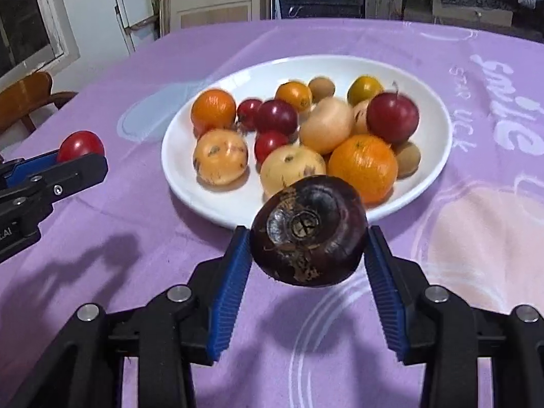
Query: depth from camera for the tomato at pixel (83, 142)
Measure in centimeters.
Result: 14.8 cm
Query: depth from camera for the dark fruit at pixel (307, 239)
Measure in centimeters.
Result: 10.7 cm
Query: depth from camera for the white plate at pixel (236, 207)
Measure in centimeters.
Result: 23.3 cm
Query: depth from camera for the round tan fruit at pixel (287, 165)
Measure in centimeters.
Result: 20.8 cm
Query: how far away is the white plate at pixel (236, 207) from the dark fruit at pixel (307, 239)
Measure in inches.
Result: 5.4 in
